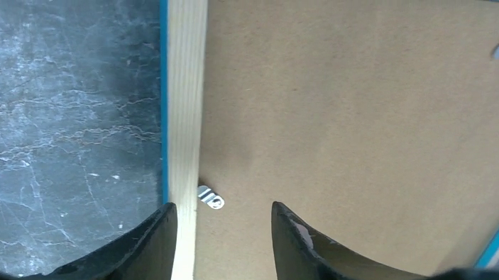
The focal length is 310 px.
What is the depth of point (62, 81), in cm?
12.9
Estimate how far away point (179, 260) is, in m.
0.182
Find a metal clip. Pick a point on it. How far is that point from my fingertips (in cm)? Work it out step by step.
Where the fingertips would meet: pixel (223, 209), depth ≈ 14.9 cm
Metal clip: pixel (211, 198), depth ≈ 17.1 cm
Forward = object depth − fingertip depth = 17.1 − 14.9 = 2.2 cm
Right of the fingertips ≈ -0.7 cm
Down from the fingertips ≈ -0.3 cm
Straight-line distance = √(forward² + right² + down²) = √(2.2² + (-0.7)² + (-0.3)²) = 2.3 cm
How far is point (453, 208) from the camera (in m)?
0.253
